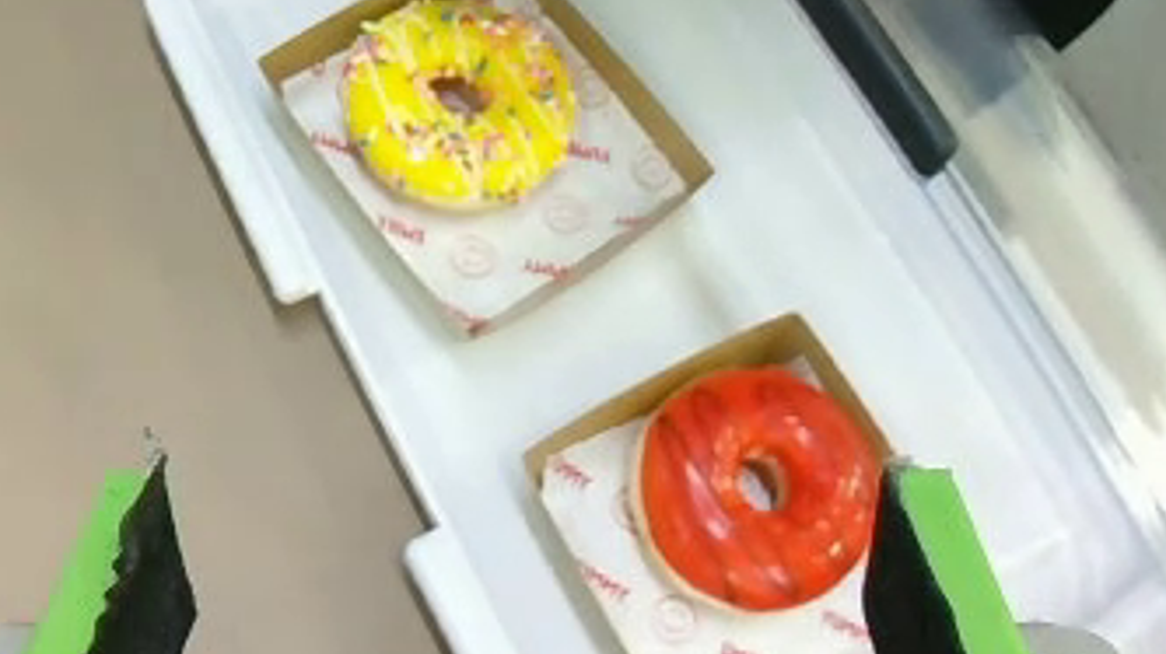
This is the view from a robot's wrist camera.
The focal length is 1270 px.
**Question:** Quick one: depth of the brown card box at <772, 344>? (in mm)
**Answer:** 480

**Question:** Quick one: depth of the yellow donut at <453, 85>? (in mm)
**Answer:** 508

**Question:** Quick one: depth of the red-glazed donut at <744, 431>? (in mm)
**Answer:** 451

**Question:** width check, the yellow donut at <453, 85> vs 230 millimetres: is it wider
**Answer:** nope

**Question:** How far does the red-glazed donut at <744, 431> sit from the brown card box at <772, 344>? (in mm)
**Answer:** 43

